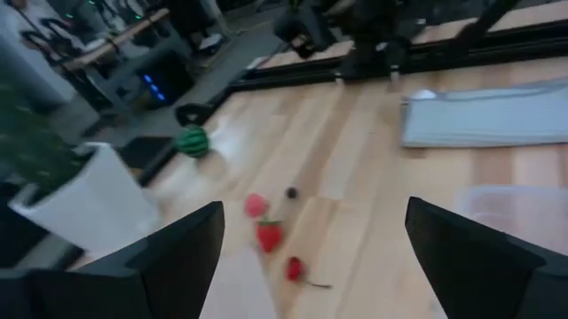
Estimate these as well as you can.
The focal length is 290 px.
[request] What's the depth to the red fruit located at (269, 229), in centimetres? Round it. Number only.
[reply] 34
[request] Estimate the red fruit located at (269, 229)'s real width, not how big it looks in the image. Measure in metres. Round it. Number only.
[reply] 0.03
